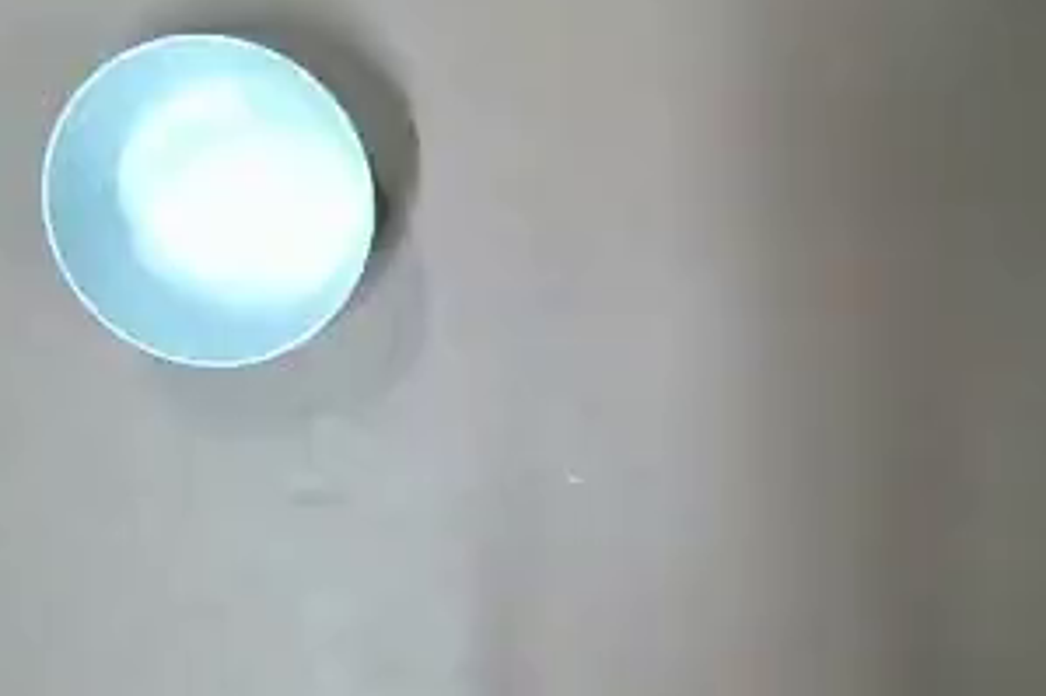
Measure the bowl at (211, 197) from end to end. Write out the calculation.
True size: about 12.2 cm
Edges: (43, 201), (376, 201)
Size in pixels = 376 - 43 = 333 px
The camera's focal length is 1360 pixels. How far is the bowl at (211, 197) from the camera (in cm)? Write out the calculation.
Distance = focal length * true size / size in pixels = 1360 * 12.2 / 333 = 49.8 cm
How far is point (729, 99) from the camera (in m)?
0.530
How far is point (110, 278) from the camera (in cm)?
51.1
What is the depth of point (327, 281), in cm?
52.3
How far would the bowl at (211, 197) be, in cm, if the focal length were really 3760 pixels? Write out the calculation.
Distance = focal length * true size / size in pixels = 3760 * 12.2 / 333 = 137.8 cm
